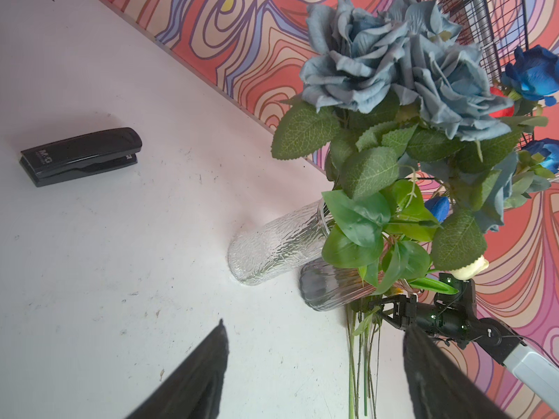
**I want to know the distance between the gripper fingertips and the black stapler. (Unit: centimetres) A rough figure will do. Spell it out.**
Thirty-one centimetres

